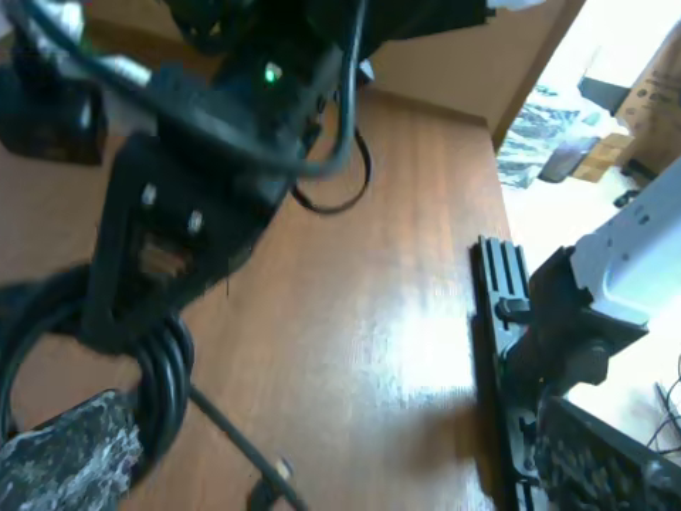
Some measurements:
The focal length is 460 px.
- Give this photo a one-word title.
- Robotics
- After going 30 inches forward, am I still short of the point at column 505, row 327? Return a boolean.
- False
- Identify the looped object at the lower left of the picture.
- It is a coil of black cable.
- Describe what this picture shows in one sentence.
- A tilted view of a brown wooden tabletop with black robotic equipment and cables on the left, a white and black device at the right edge, and boxes on the floor in the background.
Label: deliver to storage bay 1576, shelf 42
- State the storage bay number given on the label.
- Bay 1576
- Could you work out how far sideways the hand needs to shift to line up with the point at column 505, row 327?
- 7.0 inches right
